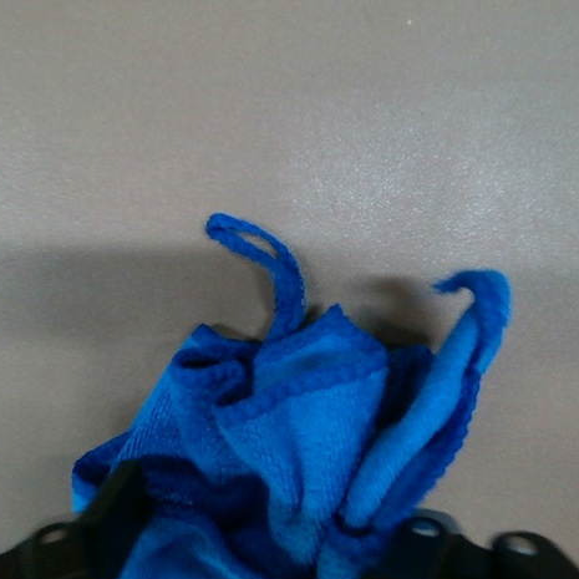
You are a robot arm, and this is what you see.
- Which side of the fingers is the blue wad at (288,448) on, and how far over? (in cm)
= 1.1 to the right
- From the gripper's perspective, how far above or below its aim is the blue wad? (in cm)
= 2.8 up
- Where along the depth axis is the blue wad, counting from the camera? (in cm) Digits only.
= 12.0
